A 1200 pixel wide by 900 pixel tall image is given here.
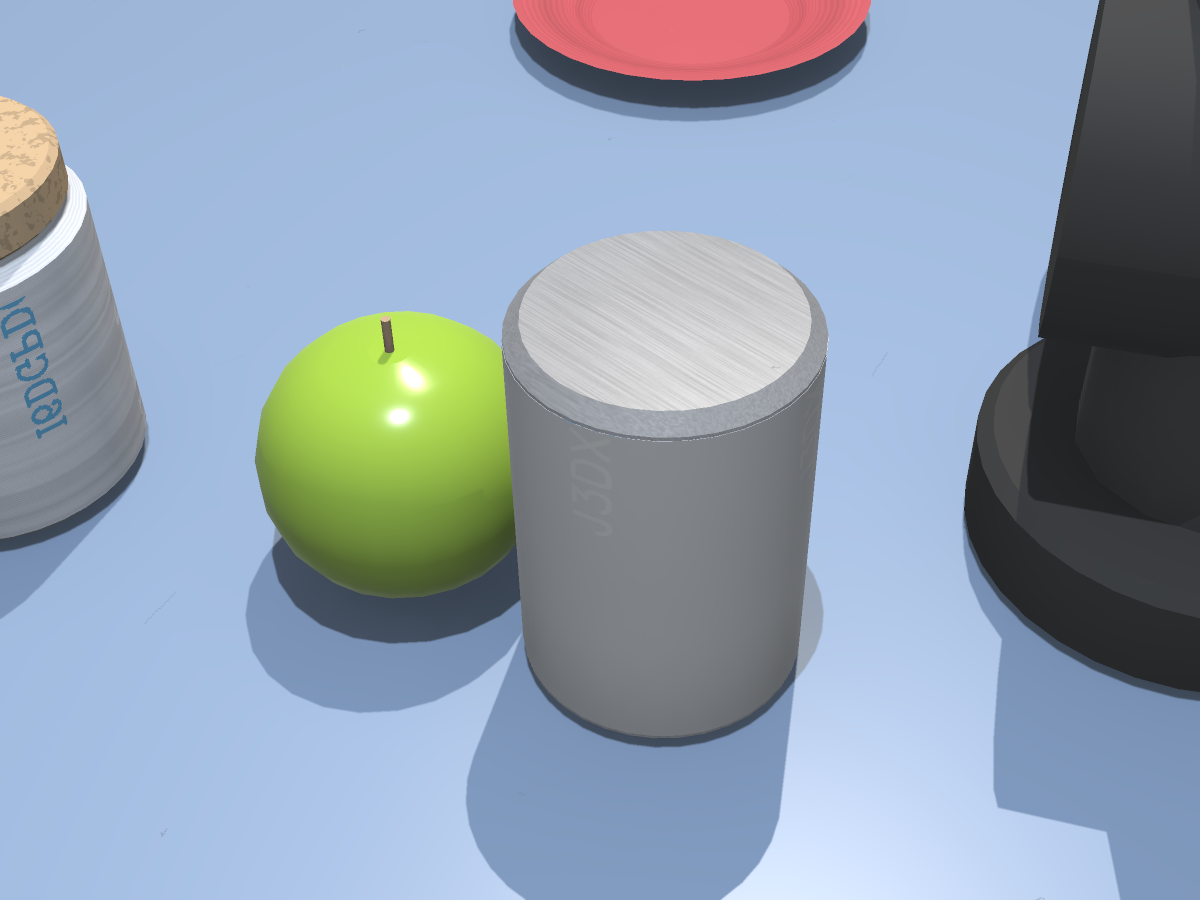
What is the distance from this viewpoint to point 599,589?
0.383 meters

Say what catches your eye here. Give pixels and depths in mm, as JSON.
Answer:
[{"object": "can", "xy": [663, 476], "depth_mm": 354}]

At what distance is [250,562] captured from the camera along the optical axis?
469 millimetres

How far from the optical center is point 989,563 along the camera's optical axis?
1.484 ft

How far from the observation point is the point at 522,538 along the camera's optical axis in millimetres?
400

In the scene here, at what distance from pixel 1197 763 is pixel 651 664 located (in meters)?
0.140

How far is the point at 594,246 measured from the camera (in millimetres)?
391

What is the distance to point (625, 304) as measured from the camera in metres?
0.374

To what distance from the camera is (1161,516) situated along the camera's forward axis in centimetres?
42.4

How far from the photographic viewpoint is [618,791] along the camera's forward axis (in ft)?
1.339

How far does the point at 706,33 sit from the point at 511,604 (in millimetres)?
322

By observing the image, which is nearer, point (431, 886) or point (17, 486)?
point (431, 886)

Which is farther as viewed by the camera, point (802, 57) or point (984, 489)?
point (802, 57)

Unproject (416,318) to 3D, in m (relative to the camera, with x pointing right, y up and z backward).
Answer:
(-0.049, 0.035, -0.437)

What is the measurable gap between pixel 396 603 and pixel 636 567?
0.106 m

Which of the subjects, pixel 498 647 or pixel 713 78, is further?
pixel 713 78

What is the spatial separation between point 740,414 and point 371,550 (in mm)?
116

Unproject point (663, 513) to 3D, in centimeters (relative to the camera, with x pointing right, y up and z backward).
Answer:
(1.4, -1.4, -36.1)
